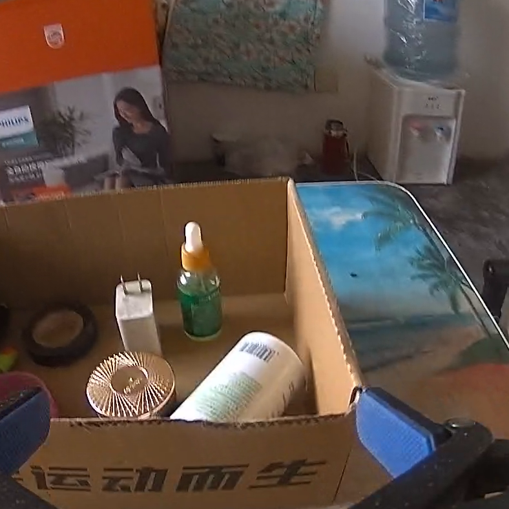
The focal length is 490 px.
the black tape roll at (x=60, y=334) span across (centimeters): 6.6
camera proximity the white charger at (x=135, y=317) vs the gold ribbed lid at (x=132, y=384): gold ribbed lid
